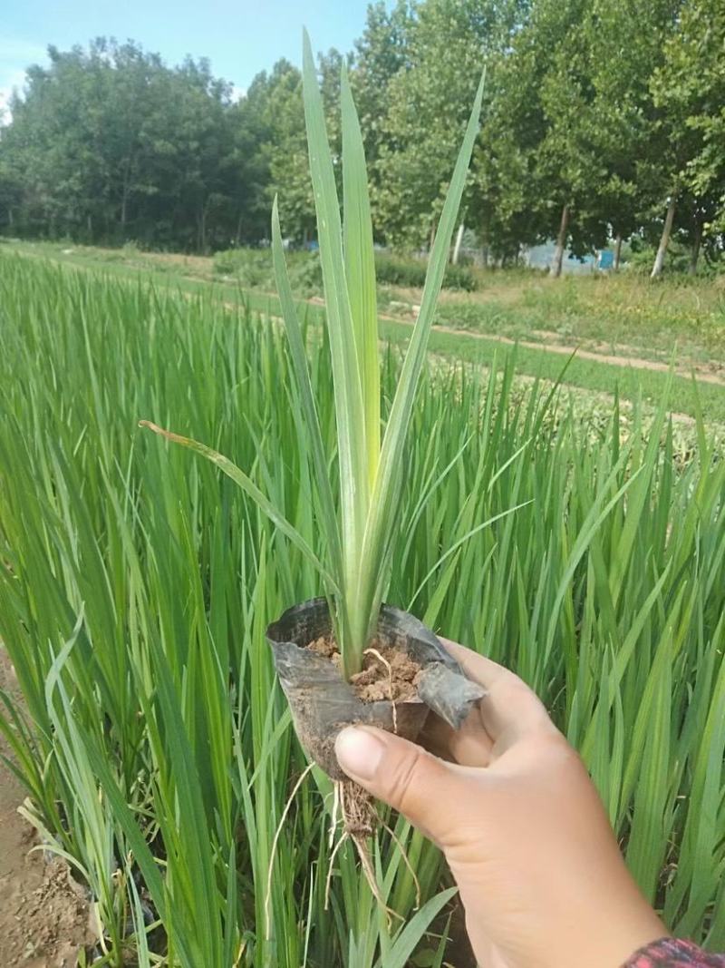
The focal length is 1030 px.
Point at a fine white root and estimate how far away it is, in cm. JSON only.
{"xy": [275, 846], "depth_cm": 52.0}
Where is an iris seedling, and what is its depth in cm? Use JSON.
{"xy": [355, 376], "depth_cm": 48.7}
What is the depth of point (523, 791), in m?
0.452
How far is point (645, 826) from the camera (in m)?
0.532
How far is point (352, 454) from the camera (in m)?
0.496
